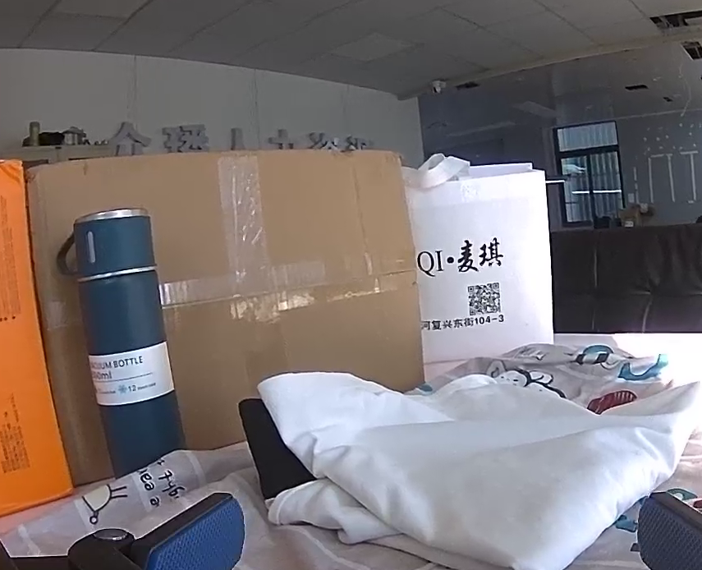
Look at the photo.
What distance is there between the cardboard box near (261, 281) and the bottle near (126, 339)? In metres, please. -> around 0.178 m
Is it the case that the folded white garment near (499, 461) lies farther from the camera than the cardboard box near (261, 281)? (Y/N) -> N
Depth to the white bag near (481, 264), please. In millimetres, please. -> around 789 mm
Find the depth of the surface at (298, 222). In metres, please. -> around 0.612 m
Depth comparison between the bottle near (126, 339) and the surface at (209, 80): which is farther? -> the surface at (209, 80)
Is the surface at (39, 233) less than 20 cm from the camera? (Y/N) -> N
